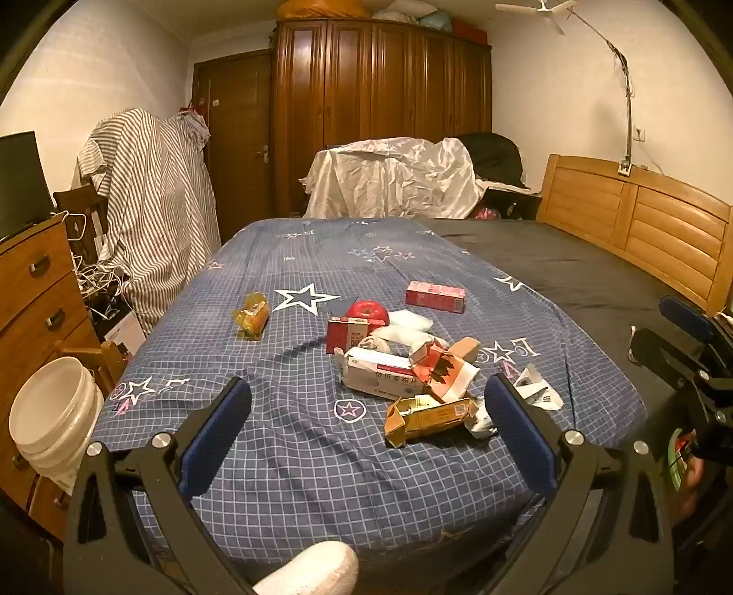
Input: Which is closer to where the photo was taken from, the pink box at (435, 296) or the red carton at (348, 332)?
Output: the red carton
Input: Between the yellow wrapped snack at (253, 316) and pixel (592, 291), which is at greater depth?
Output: pixel (592, 291)
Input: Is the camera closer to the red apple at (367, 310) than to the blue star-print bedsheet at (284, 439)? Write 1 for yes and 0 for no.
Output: 0
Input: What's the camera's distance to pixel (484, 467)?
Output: 25 centimetres
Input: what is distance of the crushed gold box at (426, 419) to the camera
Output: 28 centimetres
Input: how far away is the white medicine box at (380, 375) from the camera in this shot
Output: 34 centimetres
